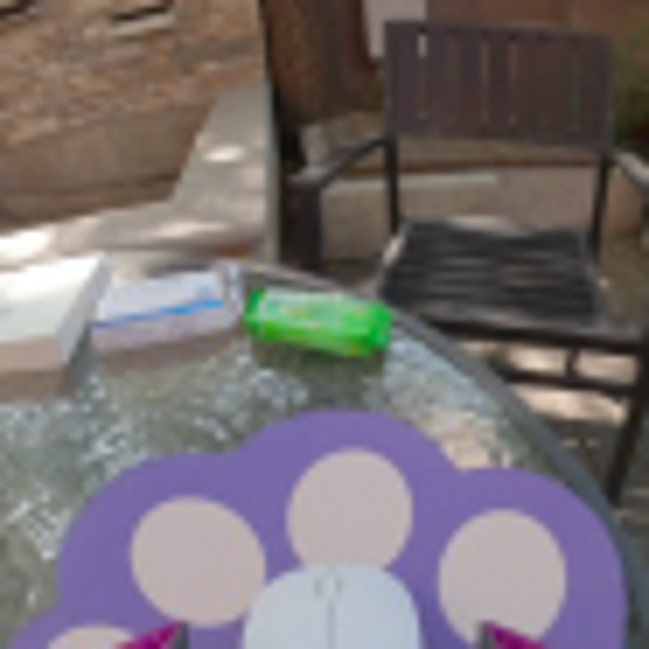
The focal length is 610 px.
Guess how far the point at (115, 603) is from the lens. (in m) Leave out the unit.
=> 0.233
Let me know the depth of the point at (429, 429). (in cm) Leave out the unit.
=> 31.5
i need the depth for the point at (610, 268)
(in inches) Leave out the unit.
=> 83.7
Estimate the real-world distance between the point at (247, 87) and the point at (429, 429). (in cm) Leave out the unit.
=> 282.6
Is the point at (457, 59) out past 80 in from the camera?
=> No.
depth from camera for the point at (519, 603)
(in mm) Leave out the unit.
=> 219
